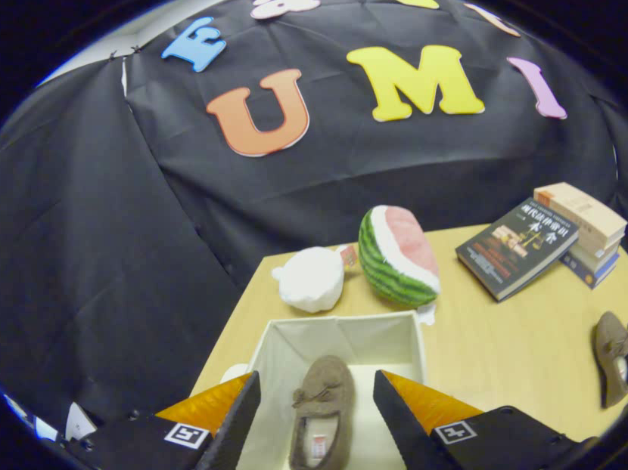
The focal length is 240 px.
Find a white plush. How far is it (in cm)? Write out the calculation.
Position in the image: (310, 274)
Opposite edges: (279, 292), (343, 269)
Apparent span = √((343 − 279)² + (292 − 269)²) = 68 px
Actual span ≈ 14.4 cm
Distance = focal length × actual span ÷ apparent span = 240 × 14.4 ÷ 68 = 50.8 cm
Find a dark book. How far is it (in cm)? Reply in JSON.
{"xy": [508, 254], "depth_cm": 39.4}
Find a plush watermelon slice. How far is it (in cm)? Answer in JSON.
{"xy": [397, 259], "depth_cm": 40.8}
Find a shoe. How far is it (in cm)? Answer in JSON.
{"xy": [324, 395], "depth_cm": 30.1}
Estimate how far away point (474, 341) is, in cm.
34.4
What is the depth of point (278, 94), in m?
0.541
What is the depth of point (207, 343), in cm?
89.8
